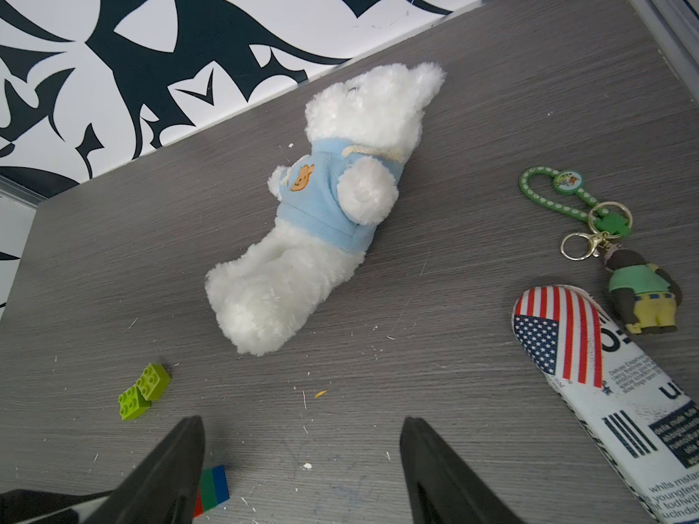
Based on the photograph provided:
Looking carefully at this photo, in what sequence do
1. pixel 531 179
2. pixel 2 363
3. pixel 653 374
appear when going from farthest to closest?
pixel 2 363 → pixel 531 179 → pixel 653 374

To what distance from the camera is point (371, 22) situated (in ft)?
1.486

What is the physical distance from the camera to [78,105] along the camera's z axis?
1.596 feet

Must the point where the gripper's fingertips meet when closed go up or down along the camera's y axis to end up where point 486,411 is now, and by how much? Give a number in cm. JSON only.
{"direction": "down", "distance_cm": 6.7}

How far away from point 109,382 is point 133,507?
49.2 cm

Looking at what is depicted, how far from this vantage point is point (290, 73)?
1.624 feet

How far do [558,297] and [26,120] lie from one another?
34.74 inches

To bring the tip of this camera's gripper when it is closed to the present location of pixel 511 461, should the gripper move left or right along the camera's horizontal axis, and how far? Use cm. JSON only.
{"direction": "right", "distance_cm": 13.9}

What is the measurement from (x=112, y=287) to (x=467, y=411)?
0.572 metres

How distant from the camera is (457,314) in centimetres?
29.9

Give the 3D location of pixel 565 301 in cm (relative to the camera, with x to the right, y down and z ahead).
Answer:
(16.5, 2.9, 25.7)

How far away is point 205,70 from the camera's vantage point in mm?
472

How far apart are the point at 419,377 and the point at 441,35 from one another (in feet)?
1.399

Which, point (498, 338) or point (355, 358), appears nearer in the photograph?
point (498, 338)

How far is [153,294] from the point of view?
0.435 m

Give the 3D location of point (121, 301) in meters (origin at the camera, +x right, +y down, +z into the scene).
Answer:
(-0.393, 0.064, 0.453)

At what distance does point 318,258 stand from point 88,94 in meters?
0.570

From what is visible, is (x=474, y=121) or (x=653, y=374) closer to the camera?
(x=653, y=374)

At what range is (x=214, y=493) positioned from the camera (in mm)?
291

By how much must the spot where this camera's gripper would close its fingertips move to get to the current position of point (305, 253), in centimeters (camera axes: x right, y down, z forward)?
(-2.9, -5.8, 17.2)

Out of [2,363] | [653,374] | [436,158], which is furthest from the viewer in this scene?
[2,363]

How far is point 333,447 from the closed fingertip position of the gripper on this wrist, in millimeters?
229

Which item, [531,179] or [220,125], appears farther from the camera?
[220,125]

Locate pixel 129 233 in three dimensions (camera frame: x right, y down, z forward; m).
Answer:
(-0.426, -0.052, 0.511)

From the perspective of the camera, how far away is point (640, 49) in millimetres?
344

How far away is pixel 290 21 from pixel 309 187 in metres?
0.312

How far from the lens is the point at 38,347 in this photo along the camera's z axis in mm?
487
